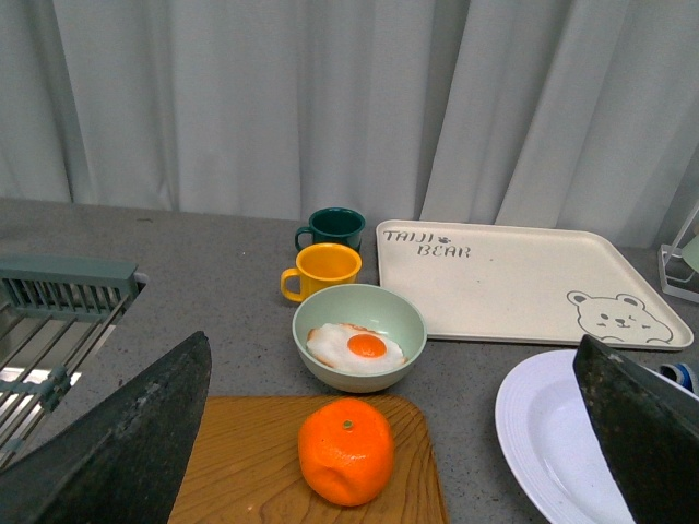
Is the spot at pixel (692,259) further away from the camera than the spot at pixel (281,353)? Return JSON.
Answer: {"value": true}
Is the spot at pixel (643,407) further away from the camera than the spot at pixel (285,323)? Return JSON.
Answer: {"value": false}
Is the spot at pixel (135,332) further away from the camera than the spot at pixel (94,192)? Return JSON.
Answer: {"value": false}
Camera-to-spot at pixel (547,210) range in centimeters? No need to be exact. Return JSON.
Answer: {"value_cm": 69}
